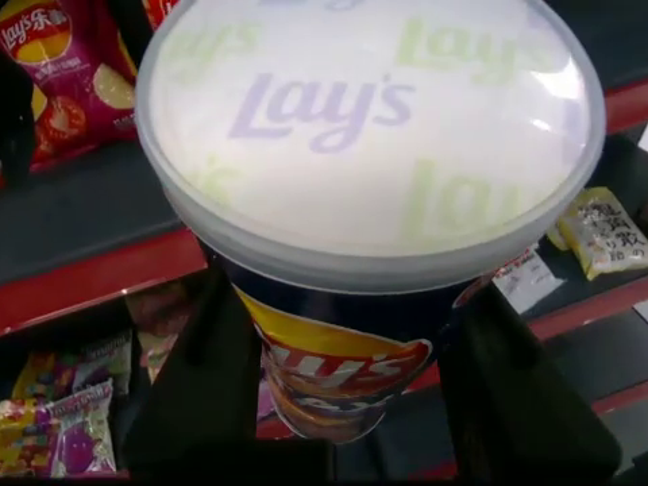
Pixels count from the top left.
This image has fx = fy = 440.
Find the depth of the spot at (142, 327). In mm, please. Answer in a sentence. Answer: From the viewpoint of this photo, the spot at (142, 327) is 810 mm away.
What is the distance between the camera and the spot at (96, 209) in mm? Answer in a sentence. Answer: From the look of it, the spot at (96, 209) is 413 mm from the camera.
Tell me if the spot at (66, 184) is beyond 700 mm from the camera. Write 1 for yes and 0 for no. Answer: 0
